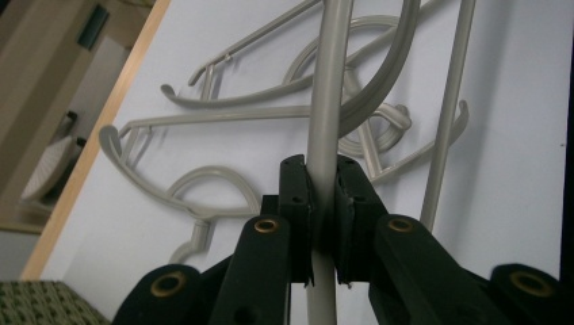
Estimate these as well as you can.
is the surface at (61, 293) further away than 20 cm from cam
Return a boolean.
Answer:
true
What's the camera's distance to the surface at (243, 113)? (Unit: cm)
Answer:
27.9
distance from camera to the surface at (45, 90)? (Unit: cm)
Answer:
120.0
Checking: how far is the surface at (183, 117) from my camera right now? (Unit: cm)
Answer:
32.0
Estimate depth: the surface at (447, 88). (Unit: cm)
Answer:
20.8
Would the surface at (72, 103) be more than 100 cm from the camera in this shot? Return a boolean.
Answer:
true
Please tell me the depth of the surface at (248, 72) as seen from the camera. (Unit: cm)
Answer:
32.5
